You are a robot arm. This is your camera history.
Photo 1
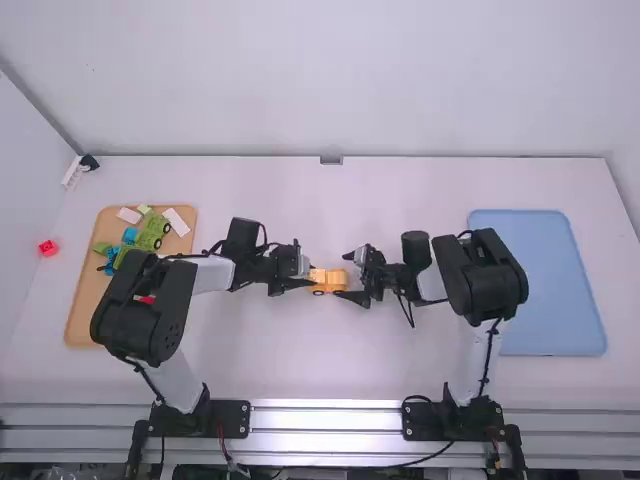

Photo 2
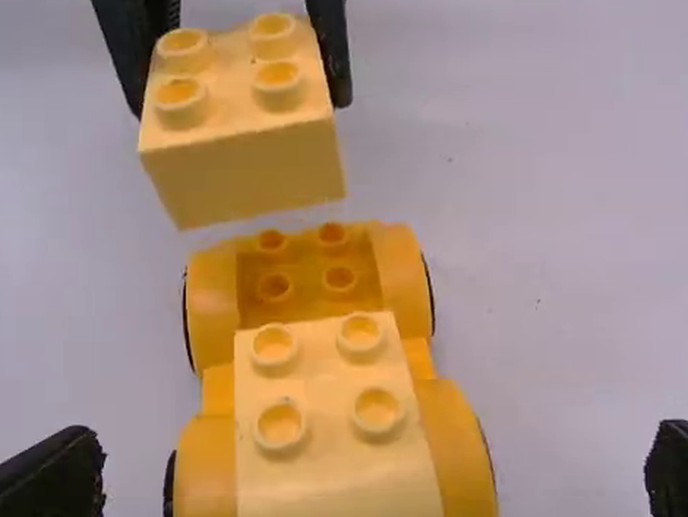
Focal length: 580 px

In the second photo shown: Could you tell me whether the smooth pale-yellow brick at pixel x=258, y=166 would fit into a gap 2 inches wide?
yes
